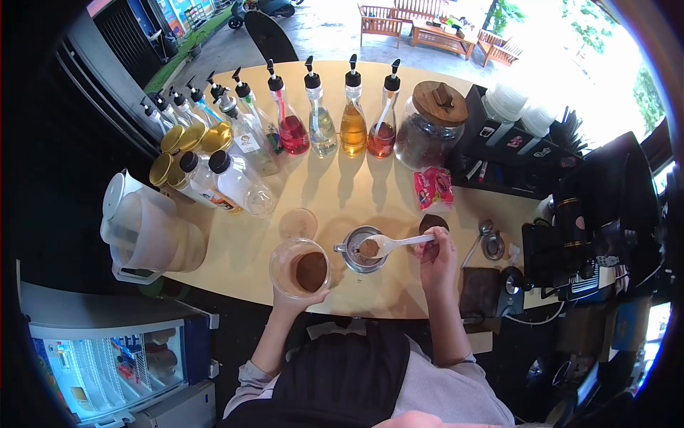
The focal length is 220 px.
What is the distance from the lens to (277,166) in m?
0.560

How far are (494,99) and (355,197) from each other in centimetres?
40.3

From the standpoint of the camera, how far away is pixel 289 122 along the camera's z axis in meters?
0.495

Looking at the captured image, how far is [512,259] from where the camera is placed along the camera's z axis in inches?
18.48

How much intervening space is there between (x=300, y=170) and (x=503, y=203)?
59.6cm

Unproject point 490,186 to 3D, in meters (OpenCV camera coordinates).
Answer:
(0.420, -0.101, 0.534)

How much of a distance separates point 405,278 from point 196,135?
2.000 ft

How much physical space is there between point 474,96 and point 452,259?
34.8cm

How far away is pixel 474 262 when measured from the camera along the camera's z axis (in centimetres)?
48.2

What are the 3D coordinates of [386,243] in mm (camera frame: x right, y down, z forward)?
(65, 37, 347)

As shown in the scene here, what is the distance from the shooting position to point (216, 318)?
133.2 centimetres

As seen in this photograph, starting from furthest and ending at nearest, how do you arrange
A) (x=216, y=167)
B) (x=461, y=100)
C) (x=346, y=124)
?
1. (x=346, y=124)
2. (x=461, y=100)
3. (x=216, y=167)

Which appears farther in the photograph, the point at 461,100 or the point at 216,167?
the point at 461,100

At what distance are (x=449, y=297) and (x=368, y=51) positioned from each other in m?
3.389

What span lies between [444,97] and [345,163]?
0.305 metres

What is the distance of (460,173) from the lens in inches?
20.06

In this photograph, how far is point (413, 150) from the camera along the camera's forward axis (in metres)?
0.496

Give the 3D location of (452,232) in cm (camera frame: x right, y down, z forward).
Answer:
(27.3, 2.9, 51.6)

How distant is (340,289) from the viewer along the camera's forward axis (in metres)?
0.488

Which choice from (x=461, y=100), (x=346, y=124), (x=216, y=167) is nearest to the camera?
(x=216, y=167)

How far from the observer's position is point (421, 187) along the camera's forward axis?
0.528 meters

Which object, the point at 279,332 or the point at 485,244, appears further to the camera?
the point at 485,244

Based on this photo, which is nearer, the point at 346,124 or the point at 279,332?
the point at 279,332
